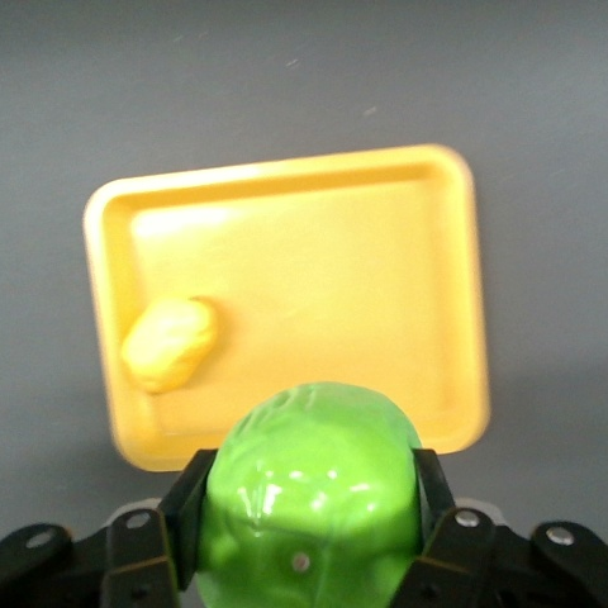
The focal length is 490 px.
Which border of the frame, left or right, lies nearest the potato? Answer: Left.
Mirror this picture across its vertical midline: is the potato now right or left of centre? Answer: Right.
